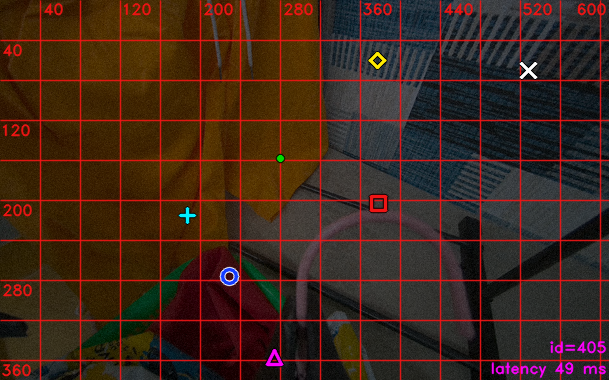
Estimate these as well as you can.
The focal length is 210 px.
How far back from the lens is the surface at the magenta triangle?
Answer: The surface at the magenta triangle appears at a camera distance of 6.3 centimeters.
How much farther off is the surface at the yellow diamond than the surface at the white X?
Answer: The additional distance from the camera to the surface at the yellow diamond, beyond the surface at the white X, is 11.7 centimeters.
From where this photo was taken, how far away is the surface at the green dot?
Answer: By my estimate, the surface at the green dot is 47.8 centimeters from the camera.
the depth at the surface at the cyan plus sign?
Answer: The surface at the cyan plus sign sits 38.1 centimeters from the camera.
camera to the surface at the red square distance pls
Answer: The depth of the surface at the red square is 47.0 centimeters.
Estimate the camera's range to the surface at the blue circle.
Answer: The depth of the surface at the blue circle is 25.6 centimeters.
